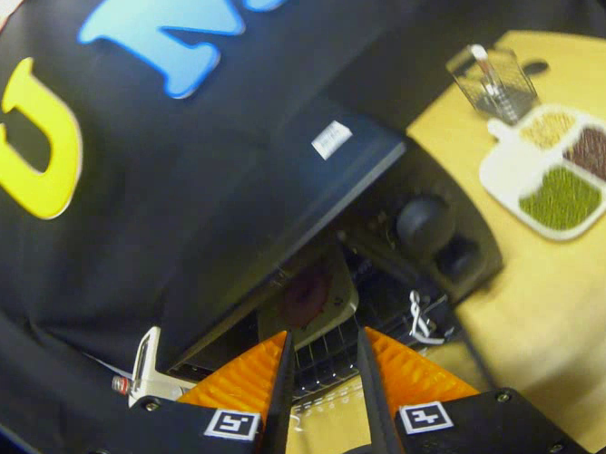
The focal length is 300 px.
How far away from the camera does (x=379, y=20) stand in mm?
331

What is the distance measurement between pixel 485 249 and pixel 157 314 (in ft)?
2.26

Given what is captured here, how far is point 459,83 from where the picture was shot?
12.39 inches

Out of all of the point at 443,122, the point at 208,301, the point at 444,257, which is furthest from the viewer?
the point at 443,122

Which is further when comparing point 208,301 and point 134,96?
point 134,96

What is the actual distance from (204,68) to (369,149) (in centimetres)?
34.3

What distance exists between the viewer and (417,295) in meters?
0.22

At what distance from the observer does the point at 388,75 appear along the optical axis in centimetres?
39.6

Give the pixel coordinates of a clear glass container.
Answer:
(493, 82)

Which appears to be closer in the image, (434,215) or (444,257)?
(434,215)

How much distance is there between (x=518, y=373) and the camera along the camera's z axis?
6.46 inches

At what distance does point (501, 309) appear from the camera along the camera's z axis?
0.710 ft

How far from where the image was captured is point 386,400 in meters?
0.08

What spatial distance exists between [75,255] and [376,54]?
745 mm

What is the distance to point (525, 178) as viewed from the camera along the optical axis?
245 millimetres

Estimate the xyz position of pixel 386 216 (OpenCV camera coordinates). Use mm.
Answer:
(50, -7, 168)

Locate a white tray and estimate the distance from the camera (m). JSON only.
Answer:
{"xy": [504, 172], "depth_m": 0.271}

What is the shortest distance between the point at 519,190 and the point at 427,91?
283 mm

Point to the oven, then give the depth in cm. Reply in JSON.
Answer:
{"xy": [296, 181], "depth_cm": 23.1}

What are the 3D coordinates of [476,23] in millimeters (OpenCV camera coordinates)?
(318, -425, 328)
